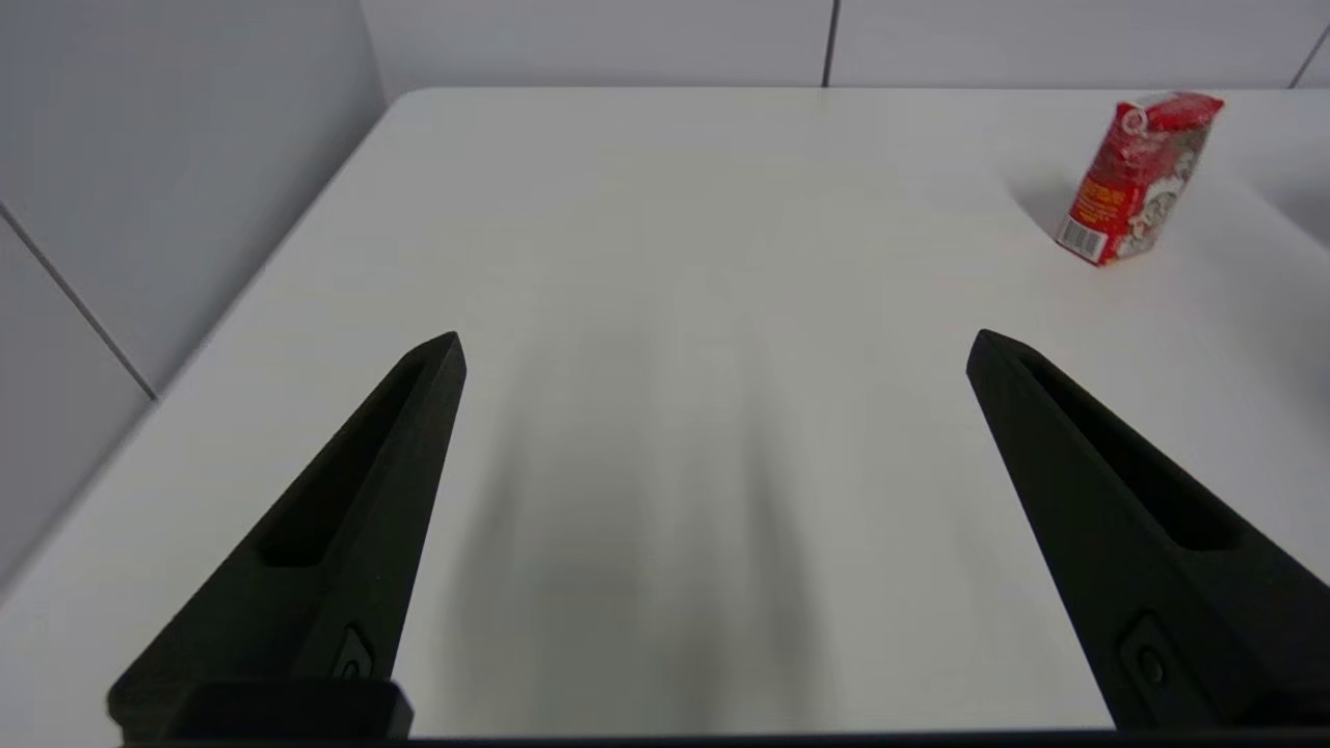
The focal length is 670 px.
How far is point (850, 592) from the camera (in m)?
0.24
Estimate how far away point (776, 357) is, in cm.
33.7
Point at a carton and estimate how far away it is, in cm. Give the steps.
Pixel: (1137, 177)
Opposite edges: (1096, 151), (1181, 193)
Size in pixels = sqrt((1181 - 1096)^2 + (193 - 151)^2) = 95 px
True size ≈ 5.4 cm
Distance = focal length * true size / size in pixels = 670 * 5.4 / 95 = 38.1 cm
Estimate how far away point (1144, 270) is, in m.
0.39
